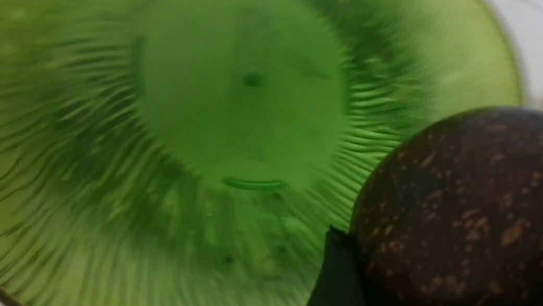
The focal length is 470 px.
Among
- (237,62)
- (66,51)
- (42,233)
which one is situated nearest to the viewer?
(42,233)

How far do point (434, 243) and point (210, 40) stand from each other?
184mm

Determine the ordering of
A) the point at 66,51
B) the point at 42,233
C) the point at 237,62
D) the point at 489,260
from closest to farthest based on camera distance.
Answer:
the point at 489,260 < the point at 42,233 < the point at 66,51 < the point at 237,62

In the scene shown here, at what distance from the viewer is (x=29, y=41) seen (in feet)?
0.660

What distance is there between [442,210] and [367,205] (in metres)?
0.021

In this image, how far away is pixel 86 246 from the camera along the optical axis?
0.612 ft

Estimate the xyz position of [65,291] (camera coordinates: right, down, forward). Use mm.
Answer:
(-72, 48, 169)

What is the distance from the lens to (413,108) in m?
0.242

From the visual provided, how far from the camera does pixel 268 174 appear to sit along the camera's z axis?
230mm

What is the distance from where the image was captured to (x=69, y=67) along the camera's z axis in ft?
0.694

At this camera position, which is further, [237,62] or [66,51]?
[237,62]

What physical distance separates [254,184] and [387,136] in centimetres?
7.4

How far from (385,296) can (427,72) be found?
7.29 inches

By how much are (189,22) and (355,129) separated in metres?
0.101

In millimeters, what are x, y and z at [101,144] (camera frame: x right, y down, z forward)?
(-74, -4, 209)

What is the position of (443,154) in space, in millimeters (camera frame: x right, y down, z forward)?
(34, 0, 90)

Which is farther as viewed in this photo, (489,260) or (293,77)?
(293,77)

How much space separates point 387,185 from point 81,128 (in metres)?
0.153

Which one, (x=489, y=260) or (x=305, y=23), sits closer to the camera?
(x=489, y=260)

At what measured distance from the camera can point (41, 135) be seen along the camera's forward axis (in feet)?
0.639

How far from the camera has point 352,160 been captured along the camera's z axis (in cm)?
23.9

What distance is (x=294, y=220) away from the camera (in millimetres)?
225

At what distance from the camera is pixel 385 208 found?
0.309ft
